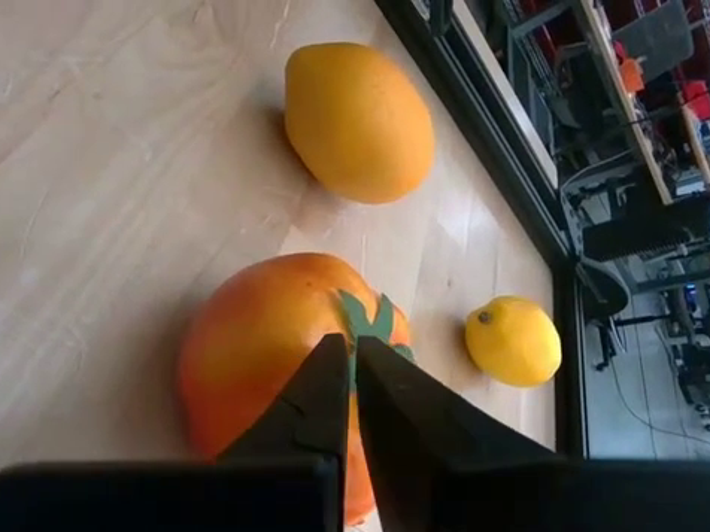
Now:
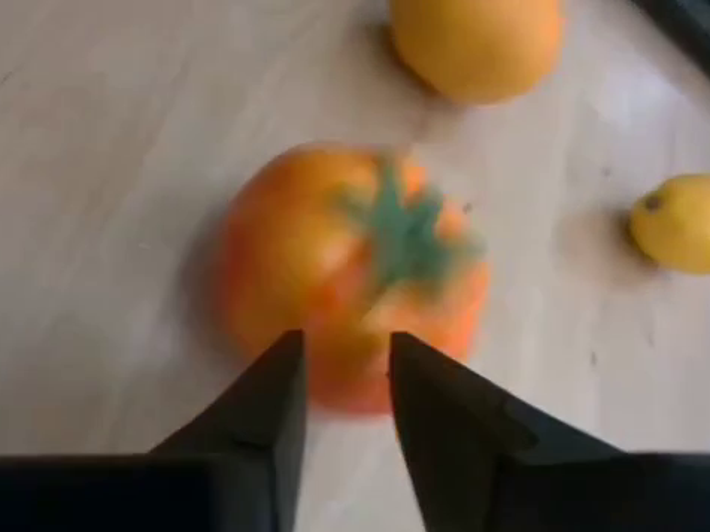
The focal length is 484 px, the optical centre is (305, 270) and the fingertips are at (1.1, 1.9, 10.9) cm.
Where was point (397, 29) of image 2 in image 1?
[289, 116]
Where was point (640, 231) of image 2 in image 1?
[472, 341]
